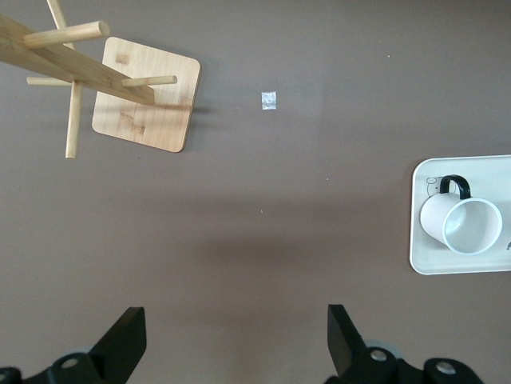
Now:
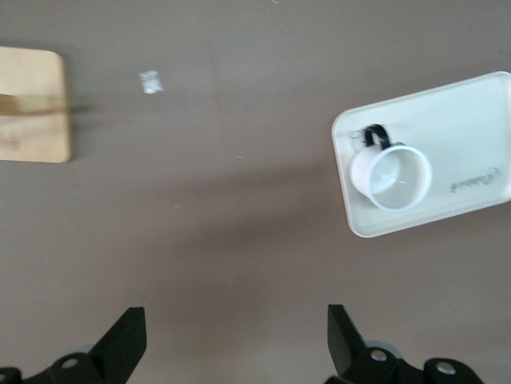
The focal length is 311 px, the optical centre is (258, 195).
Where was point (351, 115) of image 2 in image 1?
[431, 163]
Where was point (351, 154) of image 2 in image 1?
[425, 197]
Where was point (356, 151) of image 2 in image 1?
[428, 195]
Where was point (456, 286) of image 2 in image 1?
[496, 340]
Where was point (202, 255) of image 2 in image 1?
[272, 259]
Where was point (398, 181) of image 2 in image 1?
[463, 229]
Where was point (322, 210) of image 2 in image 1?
[388, 241]
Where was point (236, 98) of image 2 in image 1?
[337, 128]
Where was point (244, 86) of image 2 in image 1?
[346, 120]
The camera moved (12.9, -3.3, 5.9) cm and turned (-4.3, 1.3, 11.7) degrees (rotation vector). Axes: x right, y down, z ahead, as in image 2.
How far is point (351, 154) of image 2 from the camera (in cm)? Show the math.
In image 1: (425, 197)
Lens distortion: small
Corrected for the turn = (425, 197) rotated by (4.3, -1.3, -11.7) degrees = (412, 141)
Shift in x = 412 - 351 = 61 px
Pixels from centre = 412 - 258 = 154 px
Depth = (focal length * move right - pixels from centre * move ahead) / shift = (311 * 12.9 - 154 * 5.9) / 61 = (4011.9 - 908.6) / 61 = 3103.3 / 61 = 50.9 cm
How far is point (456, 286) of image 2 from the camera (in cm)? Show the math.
In image 1: (496, 340)
Lens distortion: small
Corrected for the turn = (496, 340) rotated by (4.3, -1.3, -11.7) degrees = (500, 263)
Shift in x = 500 - 456 = 44 px
Pixels from centre = 500 - 258 = 242 px
Depth = (focal length * move right - pixels from centre * move ahead) / shift = (311 * 12.9 - 242 * 5.9) / 44 = (4011.9 - 1427.8) / 44 = 2584.1 / 44 = 58.7 cm
